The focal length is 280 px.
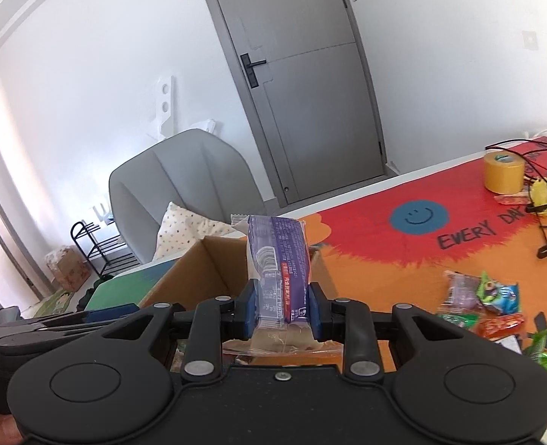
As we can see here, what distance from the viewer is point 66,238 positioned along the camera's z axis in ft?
6.830

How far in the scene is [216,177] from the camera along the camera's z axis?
3.030 feet

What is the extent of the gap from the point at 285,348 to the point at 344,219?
354 mm

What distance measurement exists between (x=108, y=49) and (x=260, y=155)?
135.4 cm

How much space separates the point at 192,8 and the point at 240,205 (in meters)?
1.419

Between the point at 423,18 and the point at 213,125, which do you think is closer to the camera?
the point at 423,18

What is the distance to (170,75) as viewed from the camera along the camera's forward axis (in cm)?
156.6

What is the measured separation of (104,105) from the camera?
62.98 inches

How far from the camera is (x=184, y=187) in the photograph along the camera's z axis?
0.904m

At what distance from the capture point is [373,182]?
1983 mm

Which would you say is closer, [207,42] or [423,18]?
[423,18]

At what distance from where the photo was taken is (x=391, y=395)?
4.7 cm

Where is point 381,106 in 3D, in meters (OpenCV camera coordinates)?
(0.720, -0.776, 1.678)

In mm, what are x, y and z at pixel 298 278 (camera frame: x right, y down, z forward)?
(12, 27, 134)

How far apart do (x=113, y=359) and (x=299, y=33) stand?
1.917 m

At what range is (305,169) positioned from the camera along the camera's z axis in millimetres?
1987

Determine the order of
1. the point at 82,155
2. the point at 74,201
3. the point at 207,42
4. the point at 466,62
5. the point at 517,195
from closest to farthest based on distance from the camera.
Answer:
the point at 517,195 < the point at 466,62 < the point at 207,42 < the point at 82,155 < the point at 74,201
